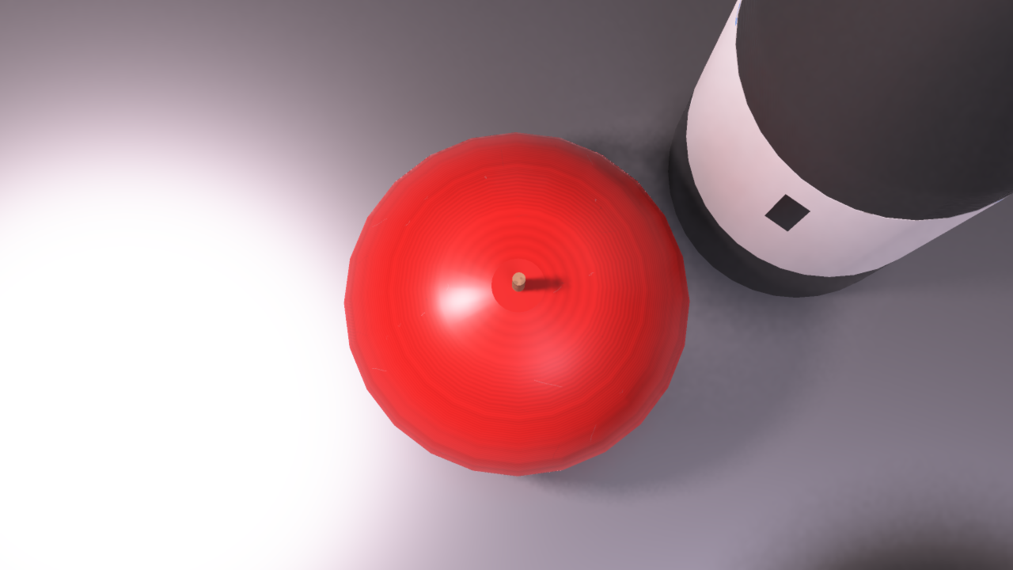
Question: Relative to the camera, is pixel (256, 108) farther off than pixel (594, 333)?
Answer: Yes

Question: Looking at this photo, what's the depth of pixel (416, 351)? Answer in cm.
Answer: I'd estimate 33.1 cm.

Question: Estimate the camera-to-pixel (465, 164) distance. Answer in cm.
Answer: 34.1 cm from the camera.

